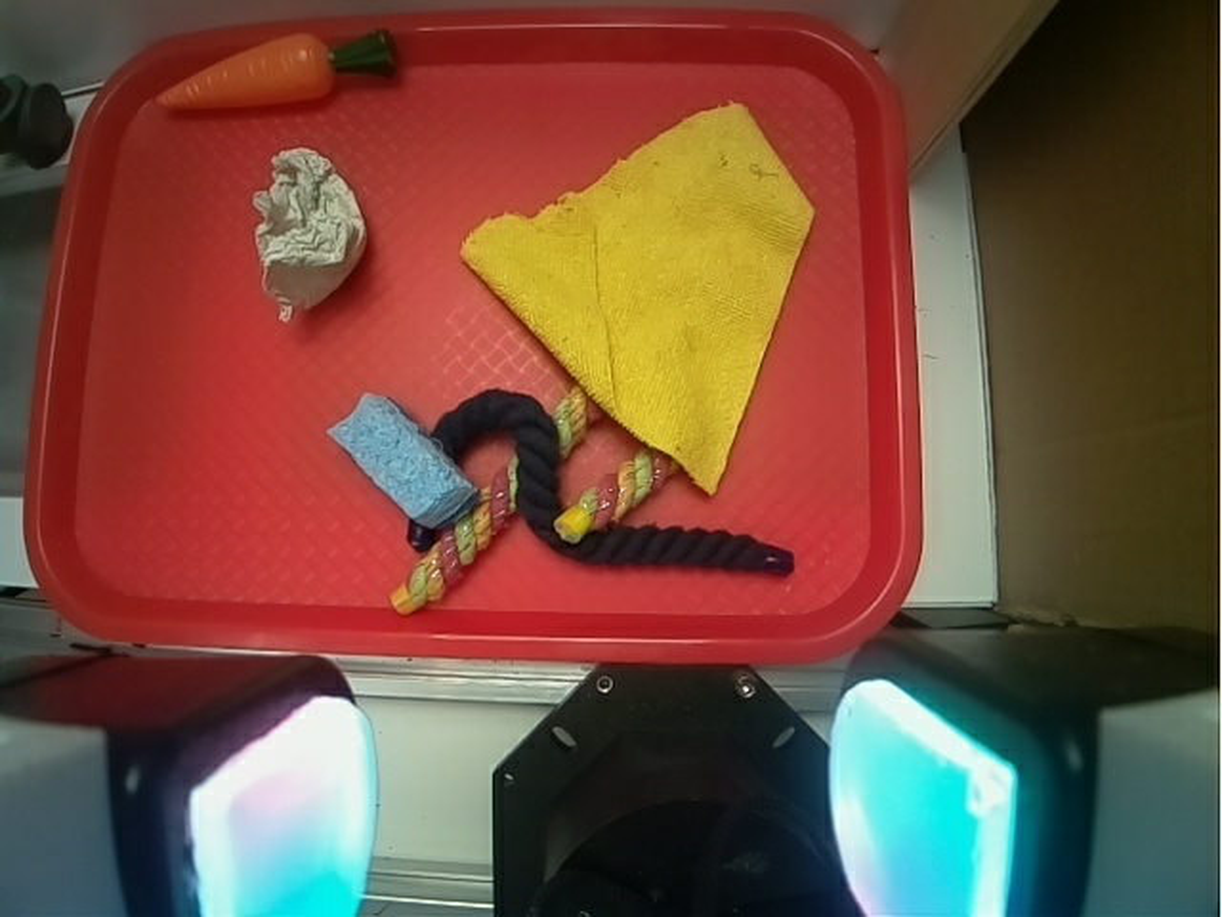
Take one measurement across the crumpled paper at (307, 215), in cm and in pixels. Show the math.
Actual size: about 6.8 cm
Edges: (296, 150), (322, 299)
Size in pixels = sqrt((322 - 296)^2 + (299 - 150)^2) = 151 px
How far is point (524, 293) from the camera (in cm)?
27.6
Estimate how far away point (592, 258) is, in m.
0.287
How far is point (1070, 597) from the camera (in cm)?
23.7
